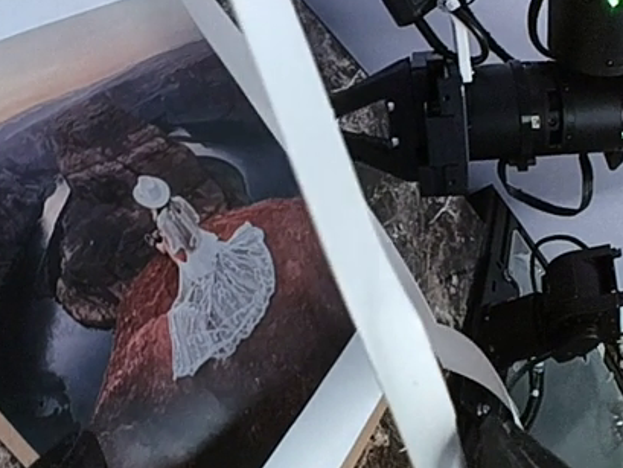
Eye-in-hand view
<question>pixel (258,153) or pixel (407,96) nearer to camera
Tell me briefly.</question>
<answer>Pixel (407,96) is the nearer one.</answer>
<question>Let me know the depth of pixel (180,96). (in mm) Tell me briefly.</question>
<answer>Pixel (180,96) sits about 343 mm away.</answer>
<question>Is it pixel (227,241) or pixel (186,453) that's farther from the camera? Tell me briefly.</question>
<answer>Looks like pixel (227,241).</answer>
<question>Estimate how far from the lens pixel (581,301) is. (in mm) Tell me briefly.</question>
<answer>It's 405 mm away.</answer>
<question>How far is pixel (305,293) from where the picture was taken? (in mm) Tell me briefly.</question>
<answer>I'd say 362 mm.</answer>
